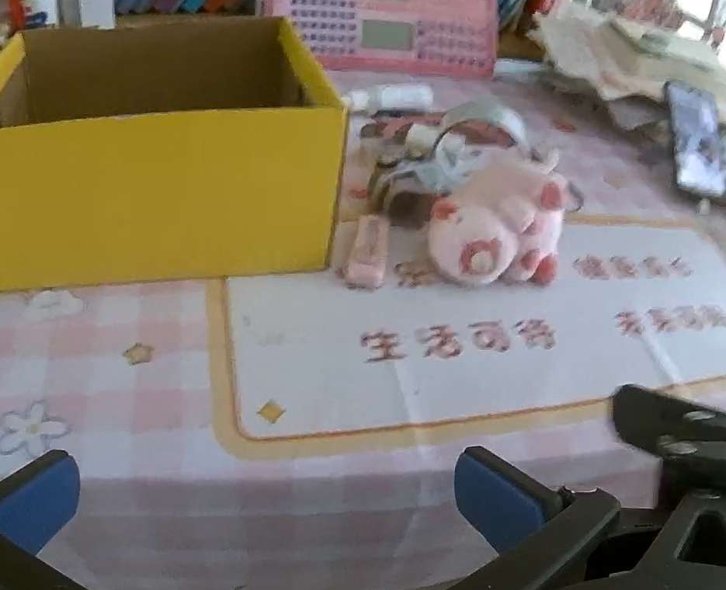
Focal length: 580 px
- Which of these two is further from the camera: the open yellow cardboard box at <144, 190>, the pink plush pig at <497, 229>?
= pink plush pig
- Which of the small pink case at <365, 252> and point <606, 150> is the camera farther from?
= point <606, 150>
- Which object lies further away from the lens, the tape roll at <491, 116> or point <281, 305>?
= tape roll at <491, 116>
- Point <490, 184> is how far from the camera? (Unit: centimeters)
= 39.4
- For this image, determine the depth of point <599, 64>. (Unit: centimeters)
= 67.2
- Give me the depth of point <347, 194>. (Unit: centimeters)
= 47.3
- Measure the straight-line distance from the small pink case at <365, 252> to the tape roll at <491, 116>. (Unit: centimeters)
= 16.3
